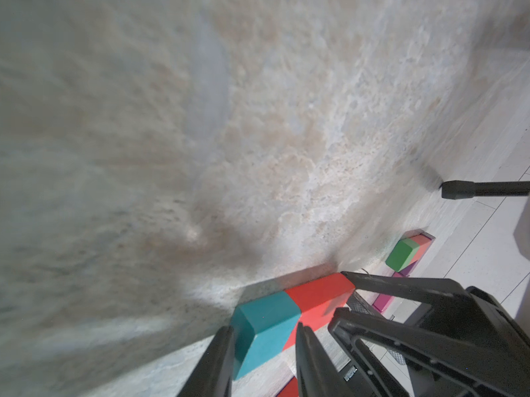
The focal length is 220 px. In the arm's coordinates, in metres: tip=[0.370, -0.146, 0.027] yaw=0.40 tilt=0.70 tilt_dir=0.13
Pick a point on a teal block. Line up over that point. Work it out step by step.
Teal block: pixel (264, 316)
Where the gripper would land: (267, 334)
Offset right in the picture: about 0.002 m
Offset up in the picture: about 0.005 m
Picture right, in the arm's axes = (cos(yaw), sin(yaw)) = (cos(0.40), sin(0.40)) = (0.921, 0.389)
Picture up, in the arm's axes = (-sin(yaw), cos(yaw)) = (-0.389, 0.921)
Move = offset right * picture right + offset up * picture up = 0.002 * (0.921, 0.389) + 0.005 * (-0.389, 0.921) = (0.000, 0.005) m
New position = tip + move = (0.370, -0.146) + (0.000, 0.005) = (0.370, -0.141) m
Distance to move = sqrt(0.000^2 + 0.005^2) = 0.005 m
Lined up before the move (within 0.02 m)? 0.005 < 0.02, so yes
